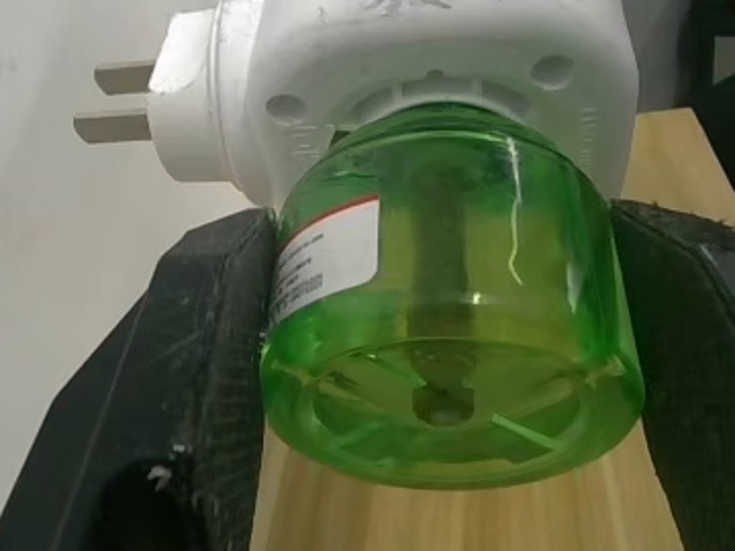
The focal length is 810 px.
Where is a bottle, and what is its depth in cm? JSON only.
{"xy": [452, 352], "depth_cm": 7.5}
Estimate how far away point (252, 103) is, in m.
0.105
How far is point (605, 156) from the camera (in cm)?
11.1
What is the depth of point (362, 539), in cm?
32.2
